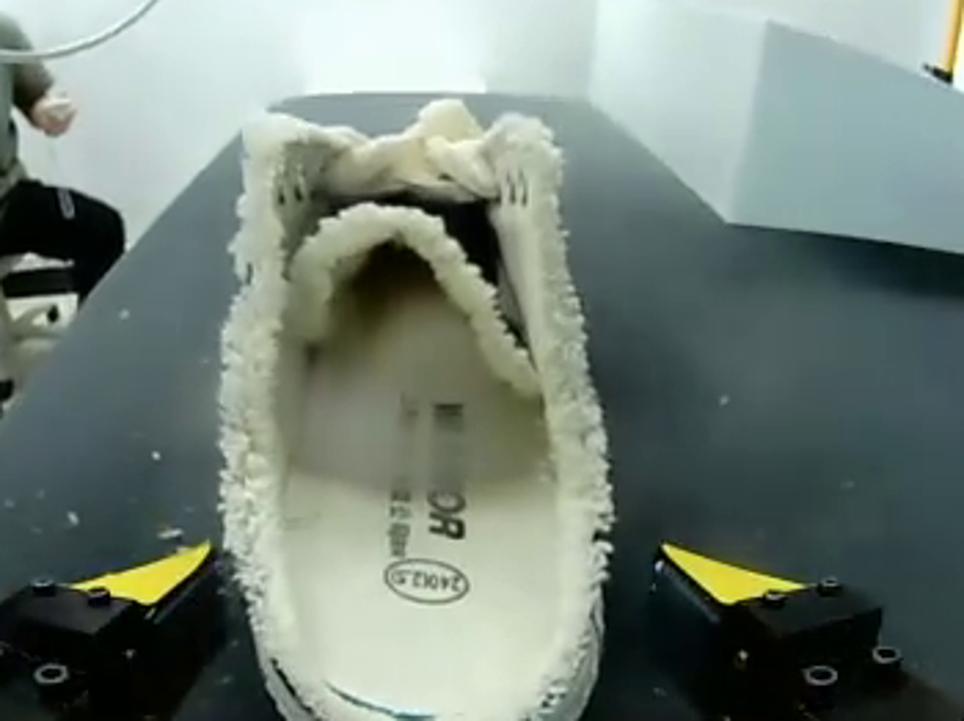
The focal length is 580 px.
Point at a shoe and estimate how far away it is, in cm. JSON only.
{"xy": [444, 251], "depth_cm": 14.0}
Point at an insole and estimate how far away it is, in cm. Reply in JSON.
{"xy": [420, 507], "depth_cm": 13.1}
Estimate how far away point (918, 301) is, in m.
0.287
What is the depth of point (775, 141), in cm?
31.8
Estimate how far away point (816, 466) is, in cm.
17.9
